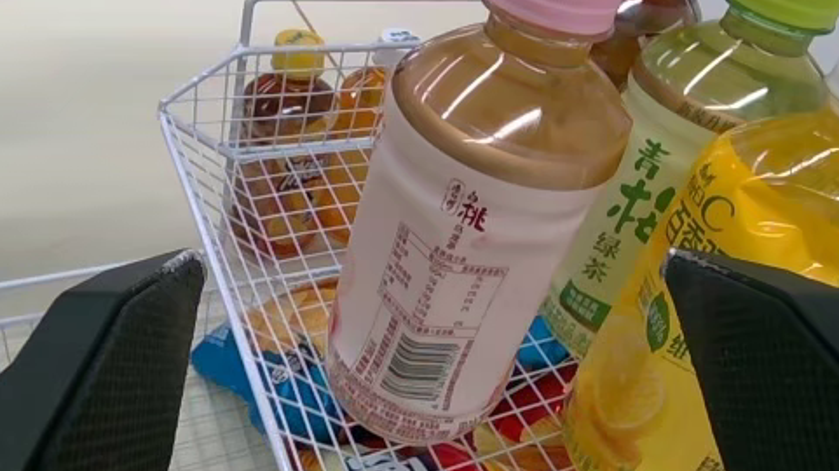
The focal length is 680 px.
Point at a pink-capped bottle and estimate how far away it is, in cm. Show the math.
Pixel: (506, 126)
Endpoints: (382, 127), (577, 226)
Size in pixels = √((577 − 382)² + (226 − 127)²) = 219 px
Real size ≈ 5.6 cm
Depth = focal length × real size / size in pixels = 680 × 5.6 / 219 = 17.4 cm
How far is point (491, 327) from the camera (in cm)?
19.0
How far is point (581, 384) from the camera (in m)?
0.227
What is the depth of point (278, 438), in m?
0.187
